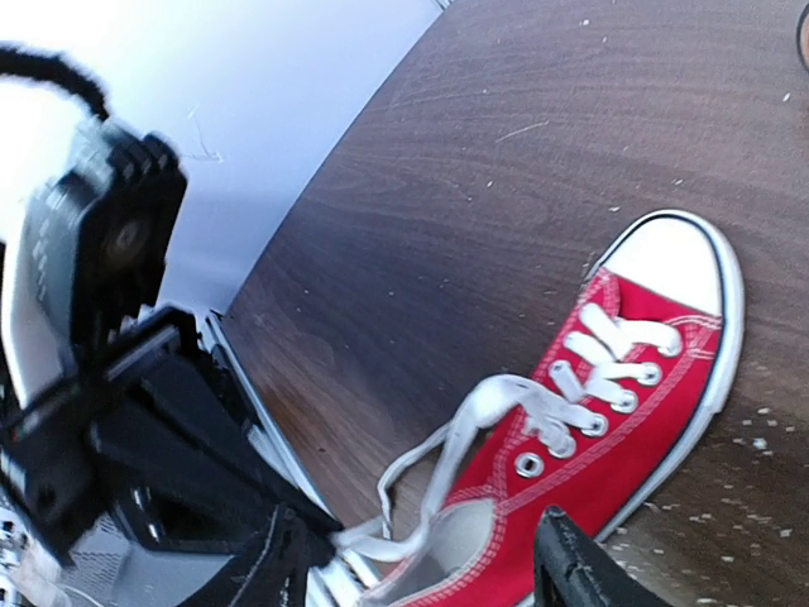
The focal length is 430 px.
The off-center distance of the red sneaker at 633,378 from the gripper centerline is 9.0 centimetres to the right.
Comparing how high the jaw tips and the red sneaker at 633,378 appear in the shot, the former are lower.
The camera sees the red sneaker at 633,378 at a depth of 15.9 centimetres.
